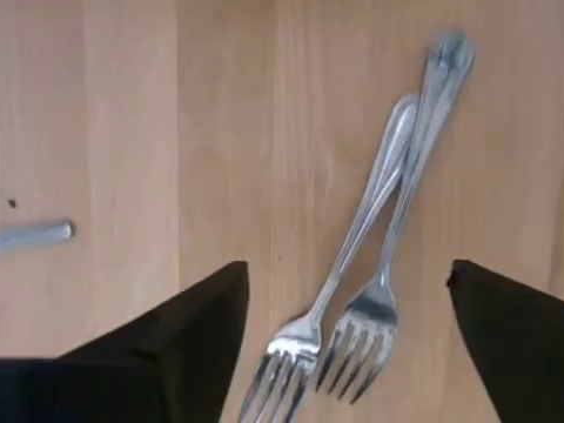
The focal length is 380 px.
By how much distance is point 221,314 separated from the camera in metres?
0.086

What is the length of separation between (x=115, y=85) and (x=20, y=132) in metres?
0.056

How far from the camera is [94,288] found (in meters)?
0.211

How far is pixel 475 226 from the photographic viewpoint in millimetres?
180

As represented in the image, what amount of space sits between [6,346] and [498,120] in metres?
0.284

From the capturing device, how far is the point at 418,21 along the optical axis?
0.174 meters

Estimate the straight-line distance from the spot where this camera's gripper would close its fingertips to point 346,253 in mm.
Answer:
83

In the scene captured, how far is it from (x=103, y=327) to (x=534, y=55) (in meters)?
0.257

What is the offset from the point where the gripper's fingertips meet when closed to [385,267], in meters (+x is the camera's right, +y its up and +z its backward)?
(0.031, -0.008, -0.079)

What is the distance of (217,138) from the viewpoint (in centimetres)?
19.3

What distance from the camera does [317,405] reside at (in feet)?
0.660

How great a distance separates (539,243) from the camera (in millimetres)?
177

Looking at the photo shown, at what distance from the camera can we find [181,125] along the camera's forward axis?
0.195 meters

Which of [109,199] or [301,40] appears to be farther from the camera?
[109,199]

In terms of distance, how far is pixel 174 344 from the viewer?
0.216ft

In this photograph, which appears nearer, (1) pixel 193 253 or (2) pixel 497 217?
(2) pixel 497 217

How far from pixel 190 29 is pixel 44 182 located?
0.358 feet

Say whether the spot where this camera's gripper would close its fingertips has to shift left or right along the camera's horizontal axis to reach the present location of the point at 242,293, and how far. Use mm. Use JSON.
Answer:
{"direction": "left", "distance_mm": 31}

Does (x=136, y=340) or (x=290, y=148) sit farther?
(x=290, y=148)

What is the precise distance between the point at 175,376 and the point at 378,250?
0.137m

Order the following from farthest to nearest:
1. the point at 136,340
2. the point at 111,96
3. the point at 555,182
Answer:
1. the point at 111,96
2. the point at 555,182
3. the point at 136,340

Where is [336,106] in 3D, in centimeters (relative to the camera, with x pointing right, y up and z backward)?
(2.7, 5.1, -18.4)

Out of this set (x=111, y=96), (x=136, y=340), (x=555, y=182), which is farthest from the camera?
(x=111, y=96)

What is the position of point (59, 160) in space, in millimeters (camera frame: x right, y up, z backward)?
(-113, 26, -206)

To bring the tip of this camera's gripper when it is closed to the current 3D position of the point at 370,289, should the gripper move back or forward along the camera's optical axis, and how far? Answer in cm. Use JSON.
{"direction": "forward", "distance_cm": 8.1}

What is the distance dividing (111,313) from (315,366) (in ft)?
0.369

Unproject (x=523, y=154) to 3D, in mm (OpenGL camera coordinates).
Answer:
(117, 28, -173)
